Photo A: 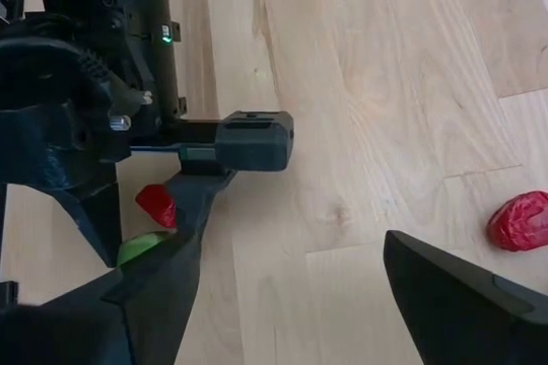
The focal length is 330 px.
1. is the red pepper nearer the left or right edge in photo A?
Right.
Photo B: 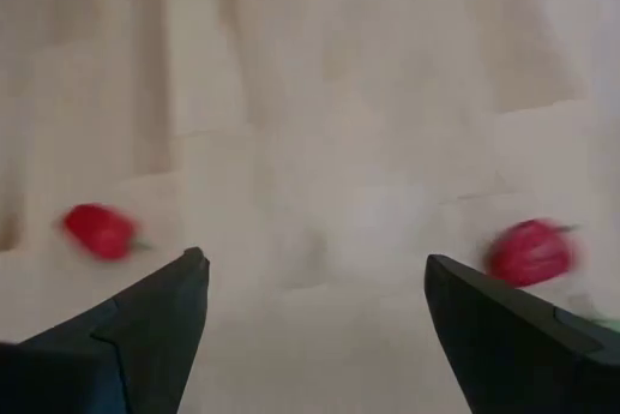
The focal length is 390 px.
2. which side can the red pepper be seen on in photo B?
Left.
